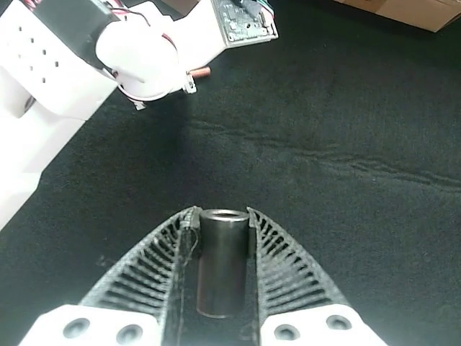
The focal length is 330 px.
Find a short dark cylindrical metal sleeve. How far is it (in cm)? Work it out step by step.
Pixel: (224, 263)
Endpoints: (199, 262), (246, 264)
Size in the image = sqrt((246 - 199)^2 + (264 - 262)^2) = 47 px
Physical size: about 1.9 cm
Distance from the camera = focal length * physical size / size in the image = 330 * 1.9 / 47 = 13.3 cm
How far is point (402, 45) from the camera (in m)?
0.40
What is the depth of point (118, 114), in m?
0.34
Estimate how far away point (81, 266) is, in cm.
29.8
